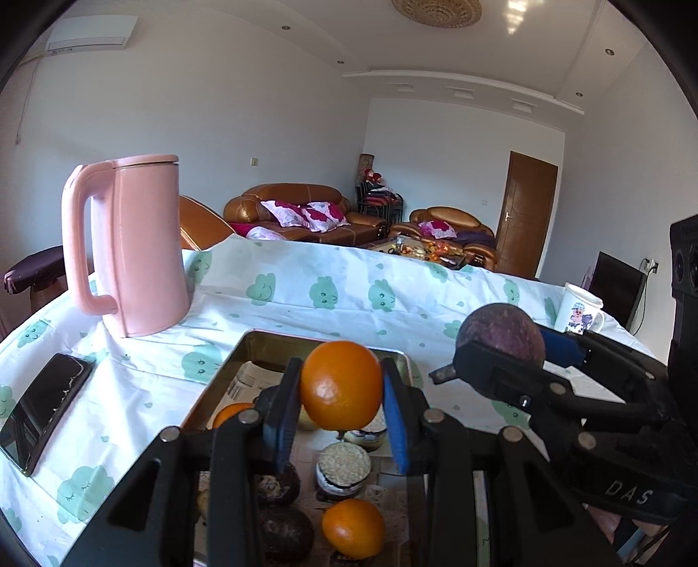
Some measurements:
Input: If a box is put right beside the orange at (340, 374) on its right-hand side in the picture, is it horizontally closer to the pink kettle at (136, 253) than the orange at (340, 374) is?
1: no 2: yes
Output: 1
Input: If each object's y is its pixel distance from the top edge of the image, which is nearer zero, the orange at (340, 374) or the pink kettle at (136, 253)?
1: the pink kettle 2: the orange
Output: 1
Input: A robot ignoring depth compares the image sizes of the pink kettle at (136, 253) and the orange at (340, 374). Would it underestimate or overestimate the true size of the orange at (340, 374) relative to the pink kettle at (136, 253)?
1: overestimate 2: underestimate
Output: 1
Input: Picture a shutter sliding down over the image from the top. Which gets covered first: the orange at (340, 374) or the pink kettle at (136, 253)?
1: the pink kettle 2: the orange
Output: 1
